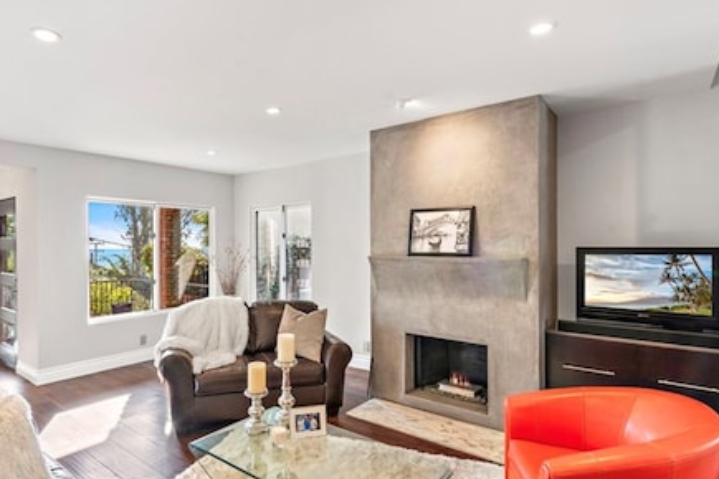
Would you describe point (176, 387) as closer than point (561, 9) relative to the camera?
No

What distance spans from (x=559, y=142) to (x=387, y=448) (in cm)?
297

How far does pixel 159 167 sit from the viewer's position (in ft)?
18.0

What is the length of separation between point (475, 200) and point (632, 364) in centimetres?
158

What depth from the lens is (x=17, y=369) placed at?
4536 mm

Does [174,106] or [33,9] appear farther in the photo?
[174,106]

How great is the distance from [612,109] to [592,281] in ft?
4.72

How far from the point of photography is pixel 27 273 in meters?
4.40

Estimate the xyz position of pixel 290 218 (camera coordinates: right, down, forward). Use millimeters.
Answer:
(-997, -280, 5894)

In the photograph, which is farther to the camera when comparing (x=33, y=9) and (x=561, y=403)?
(x=561, y=403)

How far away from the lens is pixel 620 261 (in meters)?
3.48

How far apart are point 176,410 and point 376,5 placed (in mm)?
3014

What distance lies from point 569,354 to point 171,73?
3.42 m

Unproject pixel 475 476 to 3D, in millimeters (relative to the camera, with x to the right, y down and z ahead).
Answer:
(694, 1466, 2707)

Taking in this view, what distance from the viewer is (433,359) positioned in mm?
4191

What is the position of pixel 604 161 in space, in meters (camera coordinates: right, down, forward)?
(2.00, -0.65, 3.84)

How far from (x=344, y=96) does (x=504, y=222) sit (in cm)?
157

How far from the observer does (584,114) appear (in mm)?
3917

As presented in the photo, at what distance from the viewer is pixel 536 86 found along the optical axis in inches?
125

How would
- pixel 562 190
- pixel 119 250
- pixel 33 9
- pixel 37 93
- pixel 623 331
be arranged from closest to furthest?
pixel 33 9, pixel 37 93, pixel 623 331, pixel 562 190, pixel 119 250

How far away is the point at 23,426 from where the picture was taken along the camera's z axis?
58.9 inches

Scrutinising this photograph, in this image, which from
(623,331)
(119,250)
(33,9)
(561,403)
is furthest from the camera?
(119,250)

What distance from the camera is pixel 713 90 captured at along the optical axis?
3.44 m
